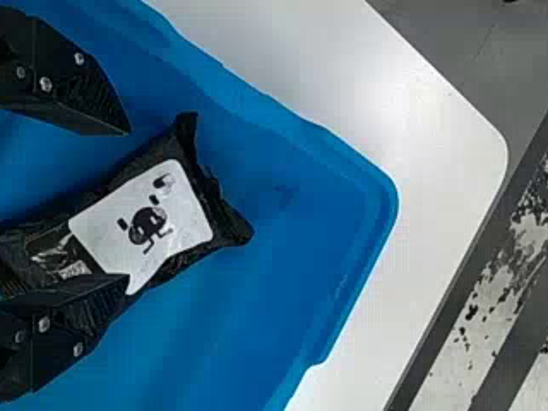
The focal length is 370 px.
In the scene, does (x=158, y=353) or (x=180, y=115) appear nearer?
(x=180, y=115)

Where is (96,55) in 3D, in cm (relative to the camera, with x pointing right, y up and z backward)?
(-8.9, 7.5, -17.9)

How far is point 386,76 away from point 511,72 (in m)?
1.51

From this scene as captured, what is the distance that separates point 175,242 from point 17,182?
0.303 feet

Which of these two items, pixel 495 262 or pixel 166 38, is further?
pixel 495 262

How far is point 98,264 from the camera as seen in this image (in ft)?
0.63

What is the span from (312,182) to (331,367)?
0.606 ft

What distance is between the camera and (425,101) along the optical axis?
32.0 cm

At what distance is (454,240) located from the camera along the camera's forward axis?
36.9 centimetres

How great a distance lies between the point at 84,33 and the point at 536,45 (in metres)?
1.84

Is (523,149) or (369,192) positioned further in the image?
(523,149)

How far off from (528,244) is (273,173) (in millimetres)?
1889

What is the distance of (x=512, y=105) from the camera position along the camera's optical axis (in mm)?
1526

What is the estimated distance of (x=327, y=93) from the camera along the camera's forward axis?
0.28 meters

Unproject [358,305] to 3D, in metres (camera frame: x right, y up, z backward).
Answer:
(0.074, -0.088, -0.331)

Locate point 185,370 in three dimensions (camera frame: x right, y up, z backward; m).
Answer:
(-0.065, -0.121, -0.267)

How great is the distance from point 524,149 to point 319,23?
5.533 ft

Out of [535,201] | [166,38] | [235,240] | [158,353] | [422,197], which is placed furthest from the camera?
[535,201]

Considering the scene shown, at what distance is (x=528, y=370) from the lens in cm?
197.7

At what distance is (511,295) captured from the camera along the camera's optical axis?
5.806ft

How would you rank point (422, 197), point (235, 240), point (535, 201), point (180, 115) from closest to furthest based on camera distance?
1. point (180, 115)
2. point (235, 240)
3. point (422, 197)
4. point (535, 201)

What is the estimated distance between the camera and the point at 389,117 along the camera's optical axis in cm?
30.6

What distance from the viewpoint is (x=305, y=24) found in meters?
0.26
